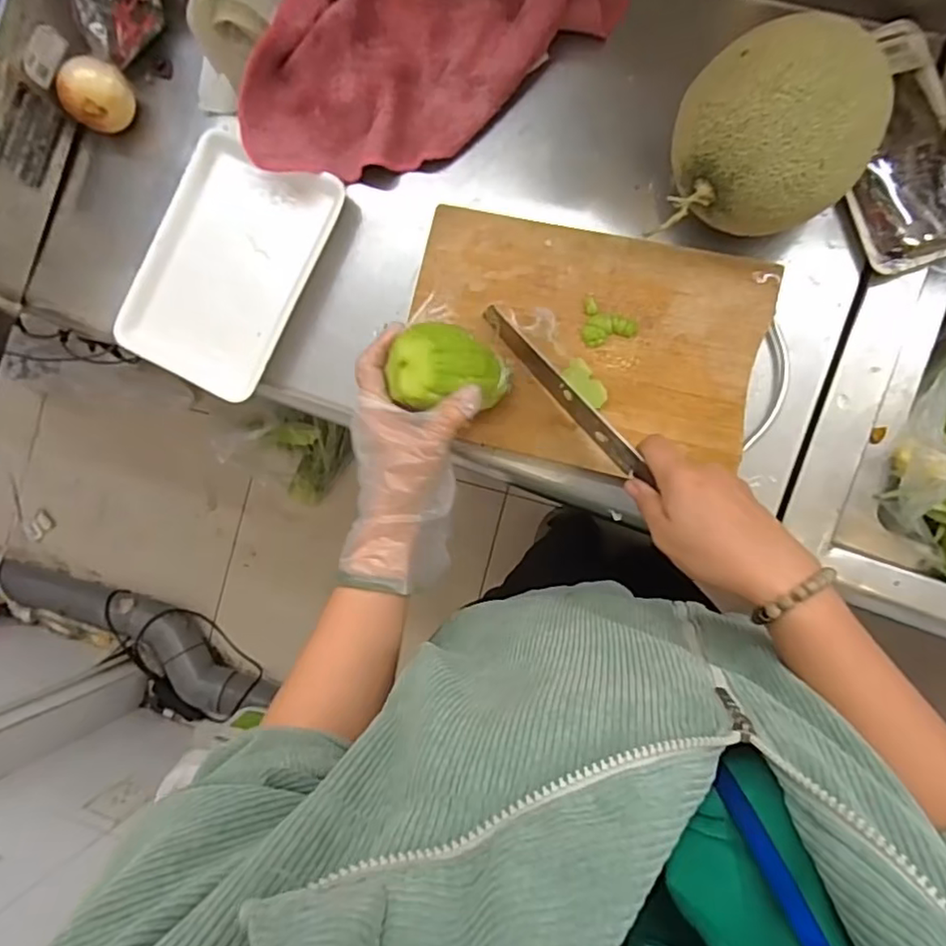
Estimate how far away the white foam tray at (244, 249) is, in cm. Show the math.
Edge pixels: (326, 175), (219, 399)
Physical size ~ 23.2 cm
Size in pixels = sqrt((326 - 219)**2 + (399 - 175)**2) = 248 px
Focal length ~ 610 px
Distance = focal length * physical size / size in pixels = 610 * 23.2 / 248 = 57.1 cm
